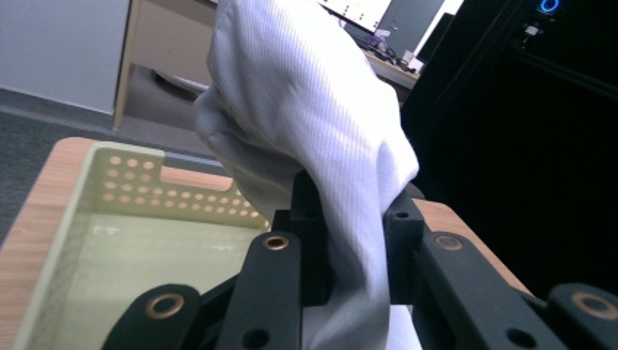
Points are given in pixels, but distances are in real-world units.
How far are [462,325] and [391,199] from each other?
37mm

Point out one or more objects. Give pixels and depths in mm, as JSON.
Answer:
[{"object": "cloth", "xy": [321, 137], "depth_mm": 79}, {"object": "basket", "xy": [95, 219], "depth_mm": 329}]

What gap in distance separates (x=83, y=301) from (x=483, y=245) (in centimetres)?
74.1

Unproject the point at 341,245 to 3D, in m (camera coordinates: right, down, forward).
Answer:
(0.008, 0.017, 0.078)

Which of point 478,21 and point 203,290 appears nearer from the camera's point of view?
point 203,290

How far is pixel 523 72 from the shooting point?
1.244 meters

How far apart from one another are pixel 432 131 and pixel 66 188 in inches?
56.34

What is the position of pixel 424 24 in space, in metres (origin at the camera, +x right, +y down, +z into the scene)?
(0.728, -0.953, 1.984)

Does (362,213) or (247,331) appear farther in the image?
(362,213)

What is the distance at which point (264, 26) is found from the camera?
8.4cm

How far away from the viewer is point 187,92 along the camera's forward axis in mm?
2038

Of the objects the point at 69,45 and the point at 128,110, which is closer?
the point at 69,45

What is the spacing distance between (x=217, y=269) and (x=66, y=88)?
1388 mm

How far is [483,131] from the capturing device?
139.8 cm

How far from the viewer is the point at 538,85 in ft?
3.883

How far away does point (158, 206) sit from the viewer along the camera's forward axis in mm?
357

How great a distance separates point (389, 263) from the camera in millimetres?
81

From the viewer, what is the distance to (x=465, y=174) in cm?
145.1
